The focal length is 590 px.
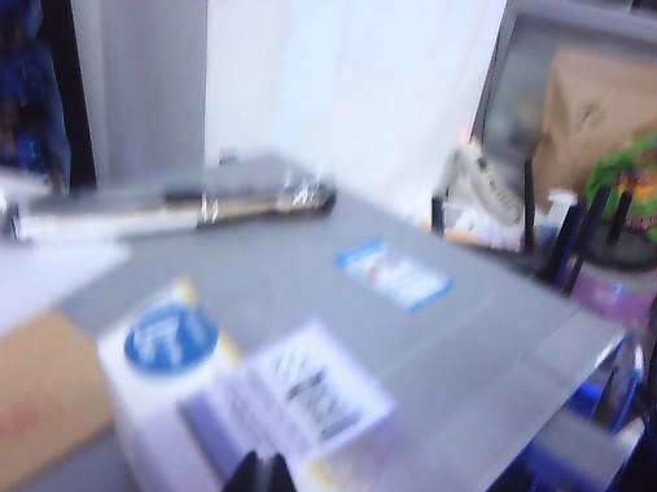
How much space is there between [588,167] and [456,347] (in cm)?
75.4

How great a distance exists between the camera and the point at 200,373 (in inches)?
4.46

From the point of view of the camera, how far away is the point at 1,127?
48.6 cm

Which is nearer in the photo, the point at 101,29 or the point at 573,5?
the point at 101,29

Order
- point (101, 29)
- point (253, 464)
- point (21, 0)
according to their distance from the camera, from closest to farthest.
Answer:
point (253, 464)
point (21, 0)
point (101, 29)

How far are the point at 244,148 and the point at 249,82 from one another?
0.07 metres

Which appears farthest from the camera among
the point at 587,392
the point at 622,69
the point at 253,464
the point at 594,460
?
the point at 622,69

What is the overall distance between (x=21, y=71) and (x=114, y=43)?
178mm

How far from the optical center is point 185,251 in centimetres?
35.9

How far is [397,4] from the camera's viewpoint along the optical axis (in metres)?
0.73

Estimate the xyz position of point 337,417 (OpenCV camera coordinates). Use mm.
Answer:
(2, 30, 105)

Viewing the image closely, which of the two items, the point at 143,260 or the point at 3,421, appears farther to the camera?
the point at 143,260

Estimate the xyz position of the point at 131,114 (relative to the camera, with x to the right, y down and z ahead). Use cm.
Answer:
(-22.7, -15.2, 67.2)

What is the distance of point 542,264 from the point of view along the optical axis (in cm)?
80.6

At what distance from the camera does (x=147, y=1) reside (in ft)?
1.94

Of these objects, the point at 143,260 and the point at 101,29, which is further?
the point at 101,29

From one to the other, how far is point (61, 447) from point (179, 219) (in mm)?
172

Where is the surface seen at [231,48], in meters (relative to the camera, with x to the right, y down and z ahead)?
(-0.095, -0.193, 0.569)

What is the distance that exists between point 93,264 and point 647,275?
2.458ft

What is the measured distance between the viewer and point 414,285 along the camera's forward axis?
1.193ft

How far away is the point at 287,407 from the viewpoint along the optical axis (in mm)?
107

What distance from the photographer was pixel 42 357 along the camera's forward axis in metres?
0.27

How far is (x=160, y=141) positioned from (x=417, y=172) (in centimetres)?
46.3
